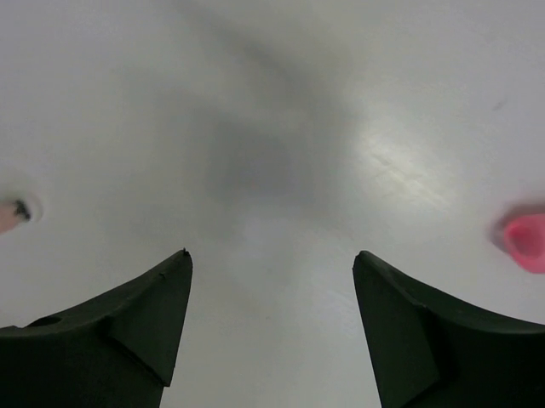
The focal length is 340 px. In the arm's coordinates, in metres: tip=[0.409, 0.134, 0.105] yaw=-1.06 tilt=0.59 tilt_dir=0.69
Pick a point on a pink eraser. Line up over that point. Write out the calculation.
Pink eraser: pixel (524, 231)
Spot straight below the gripper: (291, 193)
Error right in the image ≈ 0.165 m
Error up in the image ≈ -0.019 m
Image right, in the arm's axes = (cos(yaw), sin(yaw)) = (cos(-1.06), sin(-1.06)) = (0.489, -0.872)
Image up, in the arm's axes = (-sin(yaw), cos(yaw)) = (0.872, 0.489)
Move = error right · image right + error up · image up = 0.165 · (0.489, -0.872) + (-0.019) · (0.872, 0.489) = (0.064, -0.153) m
Goal = tip + move = (0.409, 0.134) + (0.064, -0.153) = (0.473, -0.019) m
Length of the move = √(0.064² + (-0.153)²) = 0.166 m
Lined up already (within 0.02 m)? 0.166 ≥ 0.02, so no
